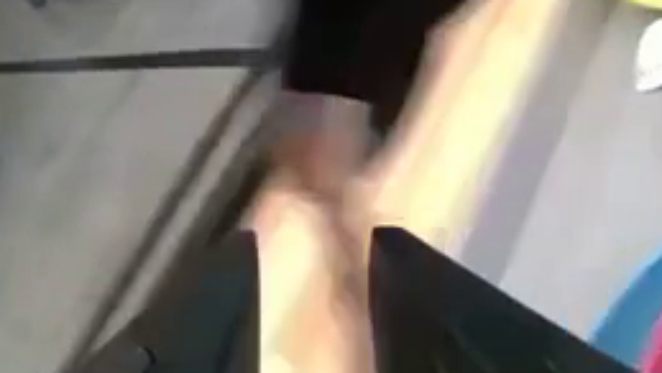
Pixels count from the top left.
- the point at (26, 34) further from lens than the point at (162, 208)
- Yes.
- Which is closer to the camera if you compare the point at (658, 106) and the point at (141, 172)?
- The point at (658, 106).
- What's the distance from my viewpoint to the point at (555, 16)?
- 437 mm.
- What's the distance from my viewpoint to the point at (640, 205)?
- 365 mm.
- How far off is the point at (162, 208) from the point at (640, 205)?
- 1986 mm.
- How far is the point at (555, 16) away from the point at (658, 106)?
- 77 mm.
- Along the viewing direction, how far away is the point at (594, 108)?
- 409 mm.
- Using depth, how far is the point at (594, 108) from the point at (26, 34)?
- 3839 mm.
